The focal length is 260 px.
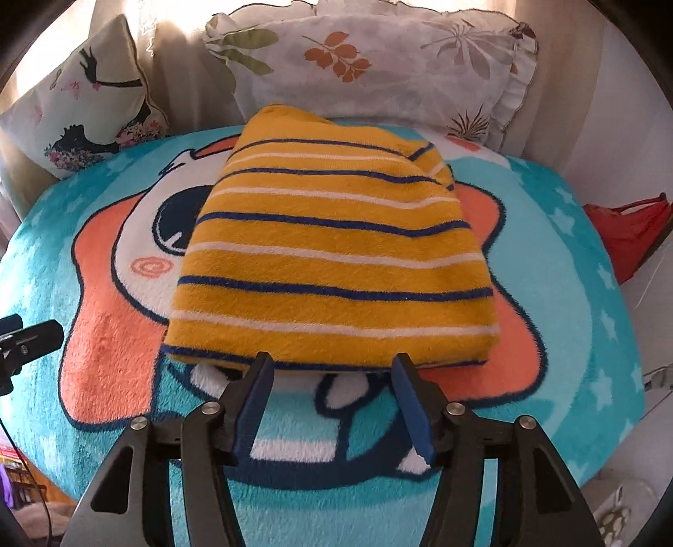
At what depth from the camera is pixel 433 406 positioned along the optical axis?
76 mm

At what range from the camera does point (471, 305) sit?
0.130 m

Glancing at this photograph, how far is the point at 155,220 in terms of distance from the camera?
8.42 inches

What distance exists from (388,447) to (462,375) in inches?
2.74

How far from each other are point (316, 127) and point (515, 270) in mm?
227

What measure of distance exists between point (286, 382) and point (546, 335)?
220mm

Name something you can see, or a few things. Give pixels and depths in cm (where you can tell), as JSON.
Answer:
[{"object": "folded garment", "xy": [332, 257], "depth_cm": 14.2}, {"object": "teal blanket", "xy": [560, 269]}, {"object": "leaf-print pillow", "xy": [379, 55]}]

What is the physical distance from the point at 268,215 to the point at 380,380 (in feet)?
0.400

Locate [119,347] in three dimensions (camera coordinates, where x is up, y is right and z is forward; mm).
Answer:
(-47, -168, 147)

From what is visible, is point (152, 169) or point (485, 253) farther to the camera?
point (152, 169)

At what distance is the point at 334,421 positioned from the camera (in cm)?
13.9

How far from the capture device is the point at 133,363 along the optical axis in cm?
14.4

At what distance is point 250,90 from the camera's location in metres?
0.280

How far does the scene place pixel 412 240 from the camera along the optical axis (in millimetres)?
149

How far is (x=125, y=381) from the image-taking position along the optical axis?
0.447 ft

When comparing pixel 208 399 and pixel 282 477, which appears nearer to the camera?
pixel 282 477

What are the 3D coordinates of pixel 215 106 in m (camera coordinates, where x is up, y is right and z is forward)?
(0.303, -0.195, 0.319)

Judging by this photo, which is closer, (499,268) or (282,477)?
(282,477)
